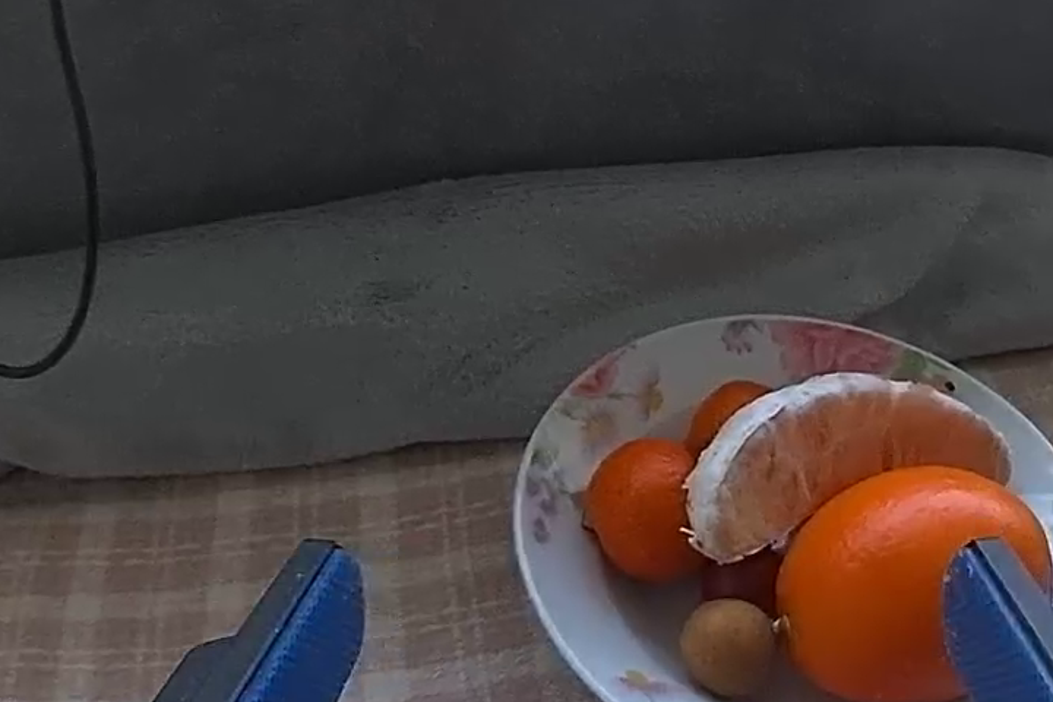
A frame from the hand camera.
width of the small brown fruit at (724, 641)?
2.5 cm
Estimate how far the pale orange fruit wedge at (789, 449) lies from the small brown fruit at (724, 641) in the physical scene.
5.4 cm
